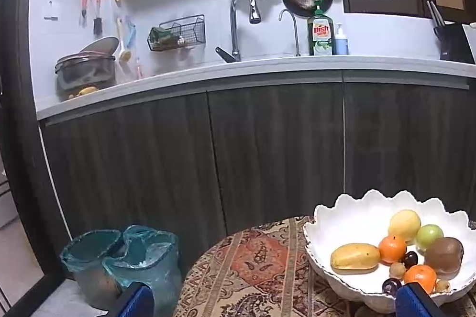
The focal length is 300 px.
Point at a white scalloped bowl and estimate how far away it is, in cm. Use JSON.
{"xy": [345, 220], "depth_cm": 50.5}
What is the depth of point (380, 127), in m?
0.795
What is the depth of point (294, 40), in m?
1.172
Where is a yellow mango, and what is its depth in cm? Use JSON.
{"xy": [354, 256], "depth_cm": 40.7}
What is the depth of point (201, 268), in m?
0.460
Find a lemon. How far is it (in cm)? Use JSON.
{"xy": [405, 225], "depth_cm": 45.2}
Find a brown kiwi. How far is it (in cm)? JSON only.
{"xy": [443, 256], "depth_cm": 36.6}
